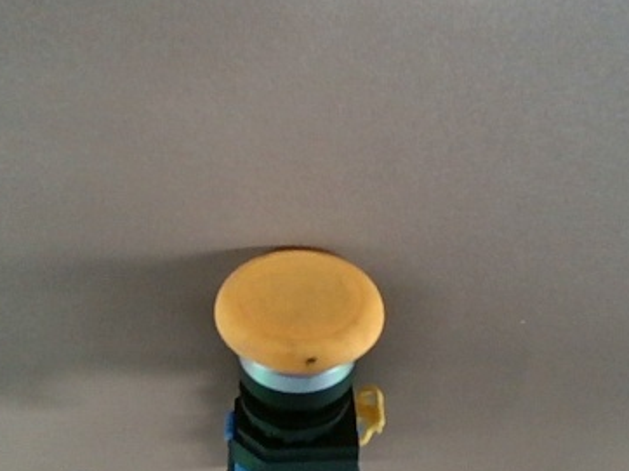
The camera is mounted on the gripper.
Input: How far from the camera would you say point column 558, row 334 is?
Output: 18cm.
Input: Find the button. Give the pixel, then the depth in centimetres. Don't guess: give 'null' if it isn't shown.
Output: column 296, row 390, 15cm
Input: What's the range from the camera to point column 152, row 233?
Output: 16cm.
